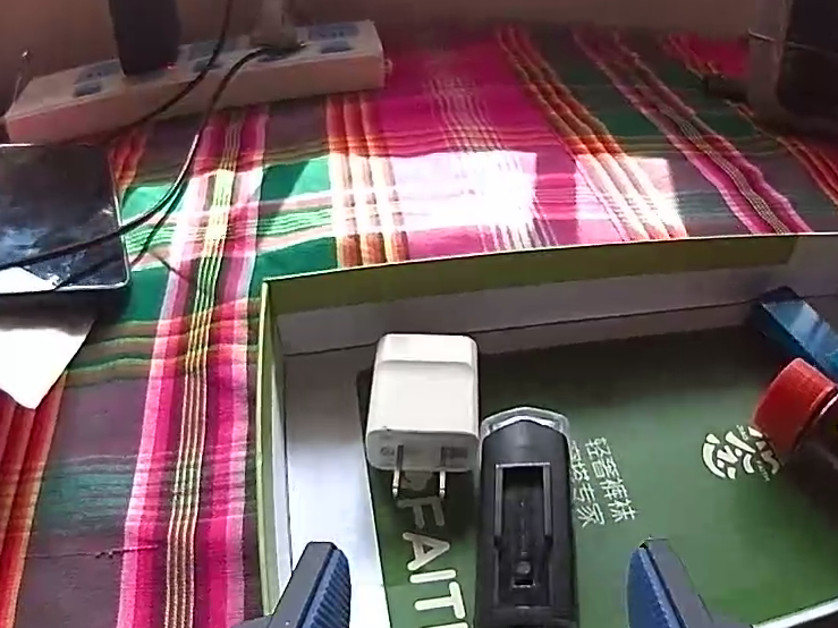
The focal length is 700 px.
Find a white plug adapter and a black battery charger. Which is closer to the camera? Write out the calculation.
White plug adapter: at (424, 390), depth ≈ 20.9 cm
Black battery charger: at (530, 516), depth ≈ 17.9 cm
Comparison: 17.9 < 20.9
Answer: black battery charger
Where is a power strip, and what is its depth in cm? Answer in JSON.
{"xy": [213, 82], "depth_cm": 38.3}
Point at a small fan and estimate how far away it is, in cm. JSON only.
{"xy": [830, 28], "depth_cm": 36.0}
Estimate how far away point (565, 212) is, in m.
0.319
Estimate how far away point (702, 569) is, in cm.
19.3
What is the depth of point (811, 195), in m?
0.355
